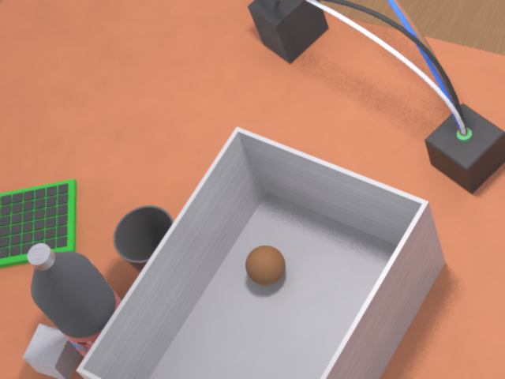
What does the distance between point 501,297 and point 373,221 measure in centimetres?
20.2

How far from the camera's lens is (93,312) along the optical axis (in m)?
1.63

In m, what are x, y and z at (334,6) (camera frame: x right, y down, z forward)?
(0.185, -0.413, 2.875)

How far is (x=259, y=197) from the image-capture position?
1.88 metres

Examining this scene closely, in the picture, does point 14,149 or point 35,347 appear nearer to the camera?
point 35,347

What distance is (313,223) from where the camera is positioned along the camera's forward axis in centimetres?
184.3

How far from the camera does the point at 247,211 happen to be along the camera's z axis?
185.9 centimetres

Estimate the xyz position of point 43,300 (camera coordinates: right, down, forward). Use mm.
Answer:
(-264, 140, 1601)

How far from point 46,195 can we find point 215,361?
0.41m

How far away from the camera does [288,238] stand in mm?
1841

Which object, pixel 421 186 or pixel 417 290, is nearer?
pixel 417 290

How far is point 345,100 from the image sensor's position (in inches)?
76.48

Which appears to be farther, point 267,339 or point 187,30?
point 187,30

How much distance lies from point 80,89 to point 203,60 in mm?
213

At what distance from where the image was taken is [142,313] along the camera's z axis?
5.600 feet

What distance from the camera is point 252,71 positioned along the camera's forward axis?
201.7 centimetres

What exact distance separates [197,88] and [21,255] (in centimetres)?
38.3
